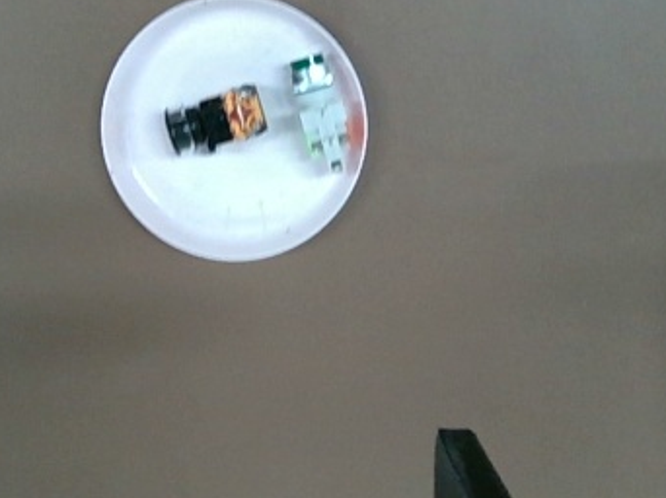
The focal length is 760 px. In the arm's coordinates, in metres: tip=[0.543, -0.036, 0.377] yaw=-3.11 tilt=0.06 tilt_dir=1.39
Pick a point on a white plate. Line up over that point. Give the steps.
White plate: at (244, 203)
Spot straight below the gripper: (258, 170)
Offset right in the image ≈ -0.010 m
Offset up in the image ≈ -0.024 m
Image right, in the arm's axes = (cos(yaw), sin(yaw)) = (cos(-3.11), sin(-3.11)) = (-1.000, -0.032)
Image up, in the arm's axes = (-sin(yaw), cos(yaw)) = (0.032, -1.000)
Move = offset right * image right + offset up * image up = -0.010 * (-1.000, -0.032) + (-0.024) * (0.032, -1.000) = (0.009, 0.024) m
New position = tip + move = (0.543, -0.036) + (0.009, 0.024) = (0.552, -0.012) m
Length of the move = sqrt(0.009^2 + 0.024^2) = 0.026 m
Lined up already (within 0.02 m)? 0.026 >= 0.02, so no
